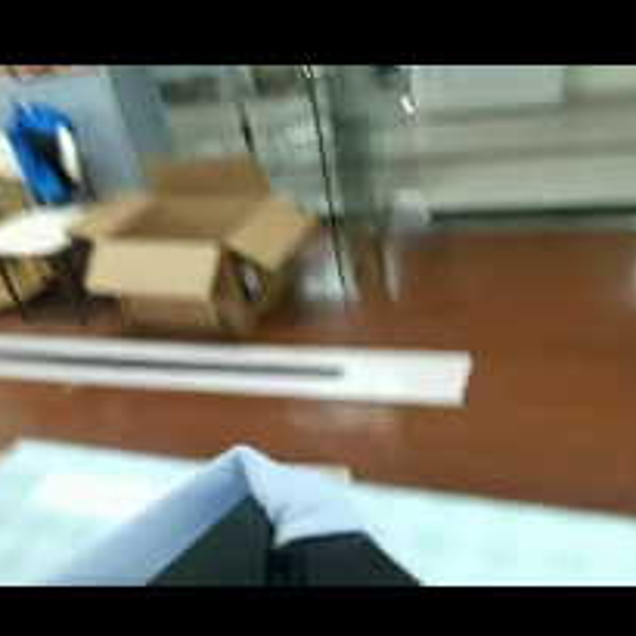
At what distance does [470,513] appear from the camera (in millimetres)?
868

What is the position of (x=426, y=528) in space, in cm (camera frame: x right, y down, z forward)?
(13.2, 25.6, 85.7)

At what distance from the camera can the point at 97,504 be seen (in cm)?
99.3

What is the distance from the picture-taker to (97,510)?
0.983 meters

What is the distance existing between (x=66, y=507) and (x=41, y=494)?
0.058 metres

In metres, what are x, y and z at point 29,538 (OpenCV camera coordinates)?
(-0.402, 0.307, 0.954)

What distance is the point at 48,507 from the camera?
1001 mm

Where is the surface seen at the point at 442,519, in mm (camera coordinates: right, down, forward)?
(152, 247, 866)

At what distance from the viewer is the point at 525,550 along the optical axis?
81.4 cm

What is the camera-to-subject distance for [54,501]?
101.0cm

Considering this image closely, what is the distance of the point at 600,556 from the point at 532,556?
0.234 ft

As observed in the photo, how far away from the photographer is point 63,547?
930 mm

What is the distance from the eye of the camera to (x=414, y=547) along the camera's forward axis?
0.838 meters

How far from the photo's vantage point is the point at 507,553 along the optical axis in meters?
0.814
